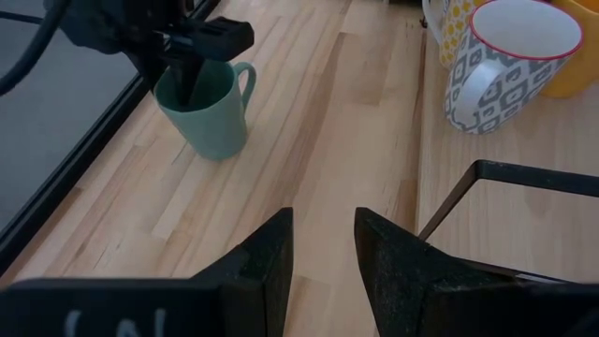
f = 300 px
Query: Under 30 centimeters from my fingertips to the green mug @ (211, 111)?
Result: Yes.
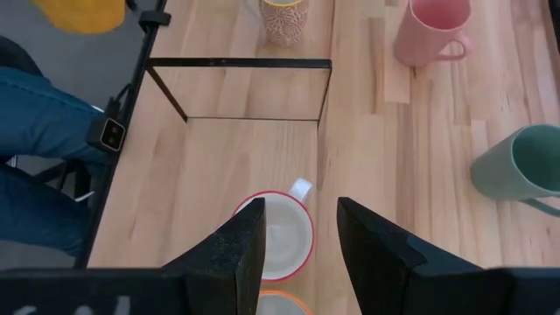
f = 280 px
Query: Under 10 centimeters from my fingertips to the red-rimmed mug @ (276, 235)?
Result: No.
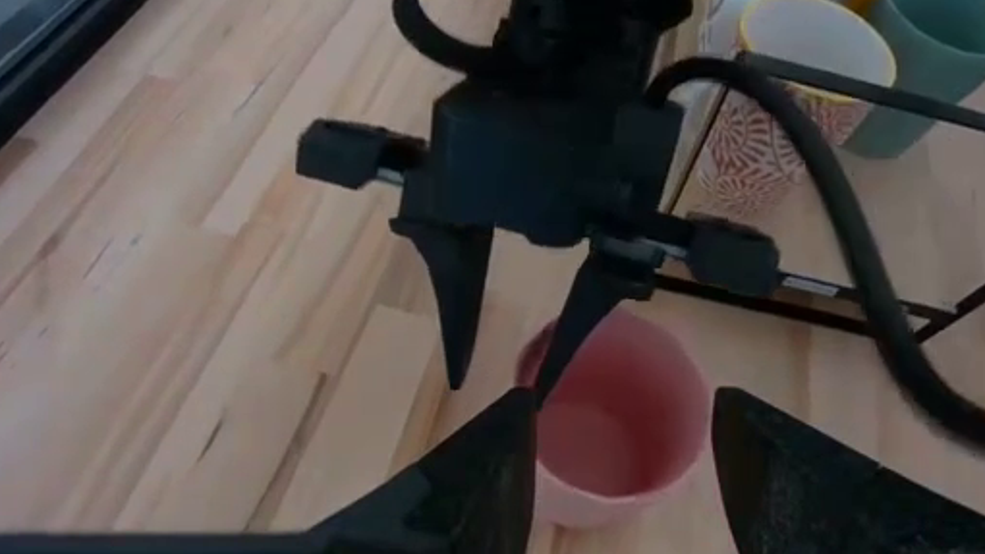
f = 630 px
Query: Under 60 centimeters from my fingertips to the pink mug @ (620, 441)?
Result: Yes.
